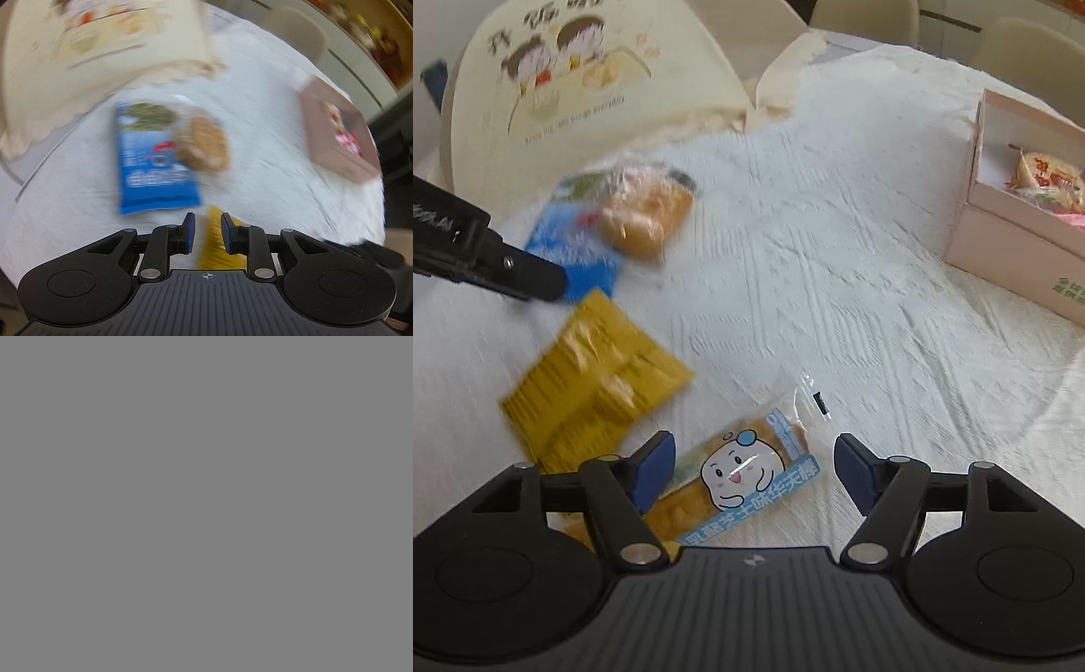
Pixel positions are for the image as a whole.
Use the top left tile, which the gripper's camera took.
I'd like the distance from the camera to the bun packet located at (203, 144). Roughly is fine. 21 cm
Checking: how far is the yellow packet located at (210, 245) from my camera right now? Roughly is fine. 19 cm
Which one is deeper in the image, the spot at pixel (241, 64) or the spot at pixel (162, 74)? the spot at pixel (241, 64)
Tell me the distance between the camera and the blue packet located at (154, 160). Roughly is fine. 20 cm
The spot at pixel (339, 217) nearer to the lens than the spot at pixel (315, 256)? no
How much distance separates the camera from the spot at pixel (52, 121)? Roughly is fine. 19 cm
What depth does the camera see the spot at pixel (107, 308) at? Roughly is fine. 4 cm
